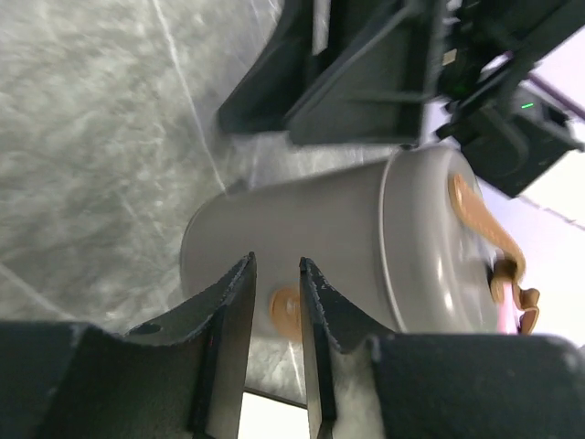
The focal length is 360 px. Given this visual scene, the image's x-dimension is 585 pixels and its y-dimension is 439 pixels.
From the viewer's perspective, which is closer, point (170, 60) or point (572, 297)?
point (170, 60)

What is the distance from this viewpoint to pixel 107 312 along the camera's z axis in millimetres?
190

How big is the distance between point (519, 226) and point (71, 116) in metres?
0.70

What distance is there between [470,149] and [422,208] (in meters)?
0.15

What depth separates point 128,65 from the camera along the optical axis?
0.713 feet

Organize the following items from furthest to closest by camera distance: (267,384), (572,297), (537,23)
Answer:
(572,297) → (267,384) → (537,23)

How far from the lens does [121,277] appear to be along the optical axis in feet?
0.65

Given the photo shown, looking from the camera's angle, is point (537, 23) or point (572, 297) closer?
point (537, 23)

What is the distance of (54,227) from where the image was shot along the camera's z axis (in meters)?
0.17

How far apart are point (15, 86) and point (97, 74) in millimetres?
44

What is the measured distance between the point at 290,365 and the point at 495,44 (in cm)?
28.3

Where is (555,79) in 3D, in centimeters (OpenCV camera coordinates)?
(37.0, -20.0, 49.6)

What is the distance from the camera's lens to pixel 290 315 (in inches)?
7.35

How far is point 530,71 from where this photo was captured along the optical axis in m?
0.23

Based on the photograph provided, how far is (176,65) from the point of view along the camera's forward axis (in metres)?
0.25

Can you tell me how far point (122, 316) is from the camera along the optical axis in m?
0.20

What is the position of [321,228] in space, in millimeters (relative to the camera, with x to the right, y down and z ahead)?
(14, 3, 164)

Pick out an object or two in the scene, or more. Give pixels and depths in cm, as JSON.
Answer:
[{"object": "tub", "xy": [320, 230], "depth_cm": 16.4}, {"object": "brown round clasp", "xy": [285, 314], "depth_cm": 18.8}]
